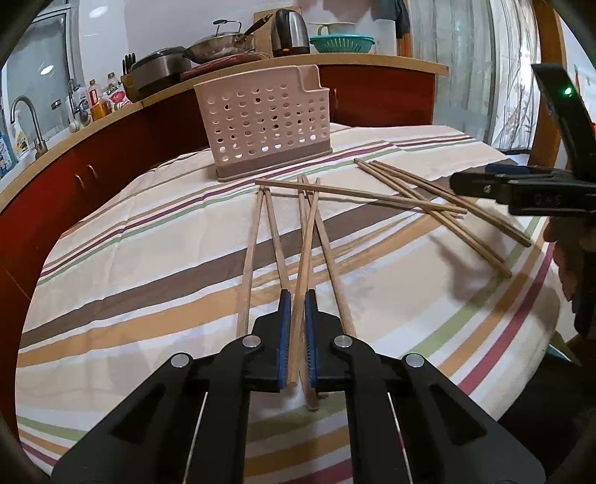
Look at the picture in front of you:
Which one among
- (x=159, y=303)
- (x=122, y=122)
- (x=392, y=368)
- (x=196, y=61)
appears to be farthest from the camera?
(x=196, y=61)

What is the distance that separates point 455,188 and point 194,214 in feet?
0.89

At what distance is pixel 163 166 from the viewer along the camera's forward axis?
0.47 m

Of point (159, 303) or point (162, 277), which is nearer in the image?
point (159, 303)

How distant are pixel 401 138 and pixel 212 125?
0.35 m

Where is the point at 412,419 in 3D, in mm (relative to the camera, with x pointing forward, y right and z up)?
(44, 32, -51)

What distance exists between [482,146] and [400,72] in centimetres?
34.4

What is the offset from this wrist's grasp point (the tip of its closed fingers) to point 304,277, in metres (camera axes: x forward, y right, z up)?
(0.035, 0.005, 0.008)

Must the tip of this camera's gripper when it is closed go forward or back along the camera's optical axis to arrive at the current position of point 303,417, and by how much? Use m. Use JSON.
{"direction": "back", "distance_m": 0.030}

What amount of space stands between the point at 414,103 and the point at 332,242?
0.69 metres

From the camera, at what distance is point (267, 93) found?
25.0 cm

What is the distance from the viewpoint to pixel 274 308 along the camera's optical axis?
158 millimetres

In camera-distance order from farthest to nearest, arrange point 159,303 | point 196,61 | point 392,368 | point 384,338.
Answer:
1. point 196,61
2. point 159,303
3. point 384,338
4. point 392,368

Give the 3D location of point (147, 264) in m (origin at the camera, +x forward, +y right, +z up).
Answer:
(0.201, -0.157, -0.025)

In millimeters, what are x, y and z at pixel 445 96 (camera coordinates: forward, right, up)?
(1120, 1022, 1006)

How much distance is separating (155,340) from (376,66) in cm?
79.6

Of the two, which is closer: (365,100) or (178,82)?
(365,100)

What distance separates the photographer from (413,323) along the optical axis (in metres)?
0.14

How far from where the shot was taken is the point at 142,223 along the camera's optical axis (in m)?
0.26

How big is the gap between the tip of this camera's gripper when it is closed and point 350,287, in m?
0.05

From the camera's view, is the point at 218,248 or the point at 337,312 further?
the point at 218,248

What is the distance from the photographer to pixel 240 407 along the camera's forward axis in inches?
1.83

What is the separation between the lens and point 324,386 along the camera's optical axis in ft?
0.20

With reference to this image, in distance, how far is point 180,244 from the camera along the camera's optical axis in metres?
0.22

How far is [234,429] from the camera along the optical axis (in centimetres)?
3.9

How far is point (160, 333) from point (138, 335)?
0.081ft

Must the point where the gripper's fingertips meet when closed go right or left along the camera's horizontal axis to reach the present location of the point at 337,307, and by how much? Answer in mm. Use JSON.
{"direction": "right", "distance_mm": 27}
